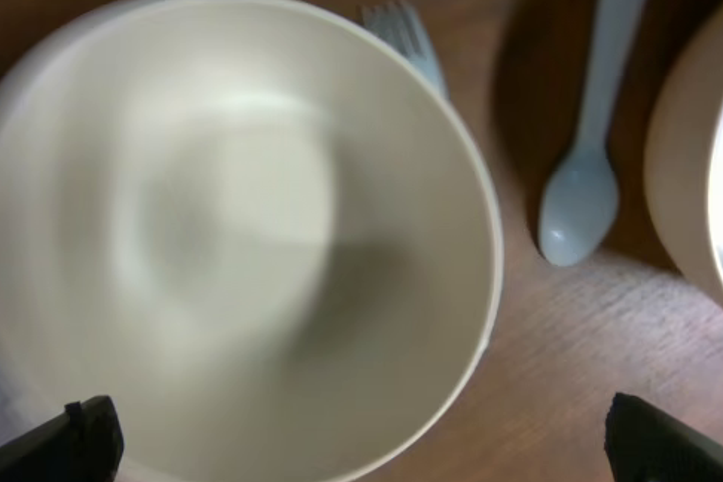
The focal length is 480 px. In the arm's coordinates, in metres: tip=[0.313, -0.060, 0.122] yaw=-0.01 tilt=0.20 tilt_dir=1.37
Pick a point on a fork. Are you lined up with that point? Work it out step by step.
Fork: pixel (390, 20)
Spot straight below the gripper: (341, 257)
Offset right in the image: about 0.020 m
Offset up in the image: about 0.102 m
Image right, in the arm's axes = (cos(yaw), sin(yaw)) = (cos(-0.01), sin(-0.01)) = (1.000, -0.010)
Image up, in the arm's axes = (-sin(yaw), cos(yaw)) = (0.010, 1.000)
Move = offset right * image right + offset up * image up = 0.020 * (1.000, -0.010) + 0.102 * (0.010, 1.000) = (0.021, 0.102) m
New position = tip + move = (0.313, -0.060) + (0.021, 0.102) = (0.334, 0.042) m
Distance to move = sqrt(0.021^2 + 0.102^2) = 0.104 m
Lined up (within 0.02 m)? 0.104 >= 0.02, so no
